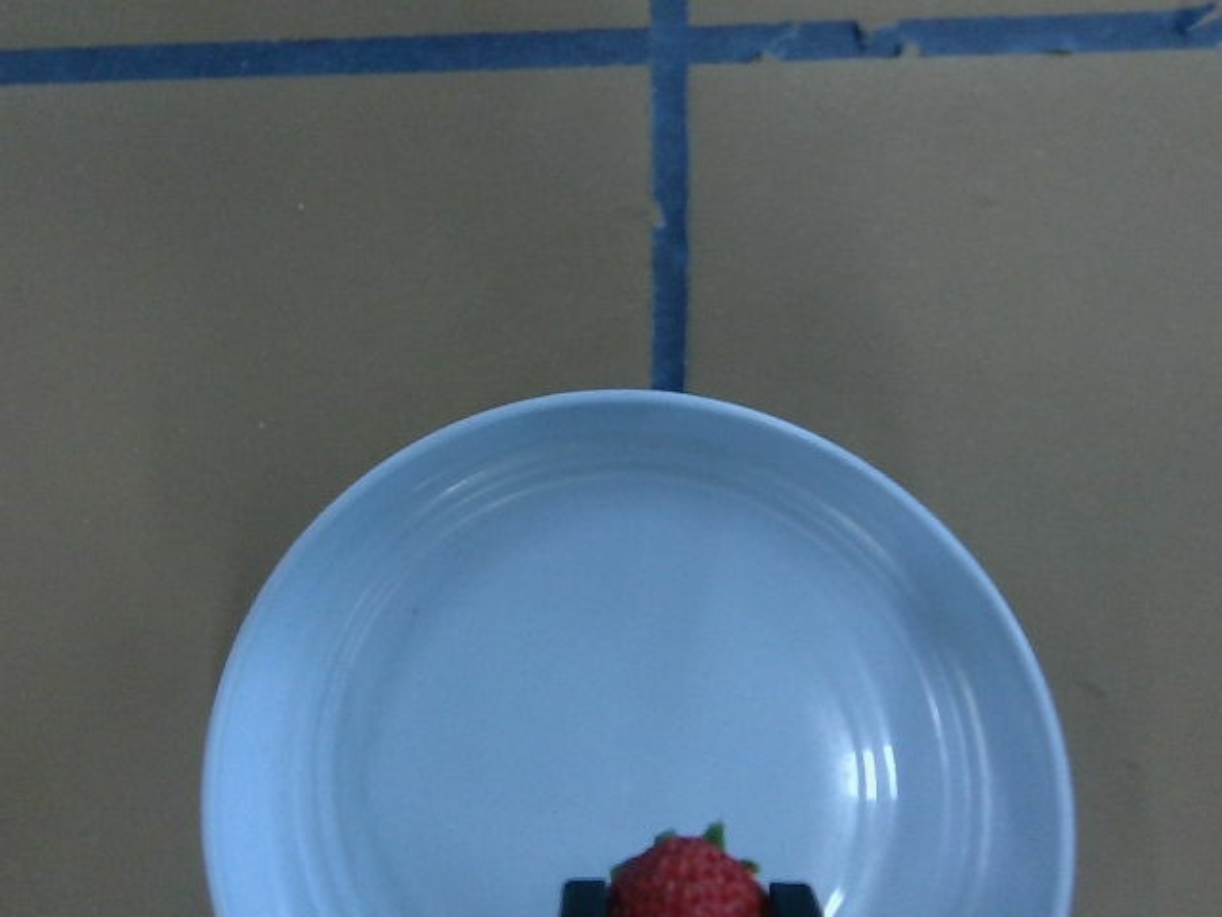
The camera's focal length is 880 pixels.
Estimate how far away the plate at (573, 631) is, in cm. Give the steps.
Physical size ~ 18.6 cm
Edge pixels: (230, 653), (1033, 653)
Apparent size = 1033 - 230 = 803 px
Distance from the camera = focal length * physical size / apparent size = 880 * 18.6 / 803 = 20.4 cm
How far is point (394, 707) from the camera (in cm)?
22.6
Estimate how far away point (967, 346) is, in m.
0.223
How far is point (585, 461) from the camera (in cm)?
21.6
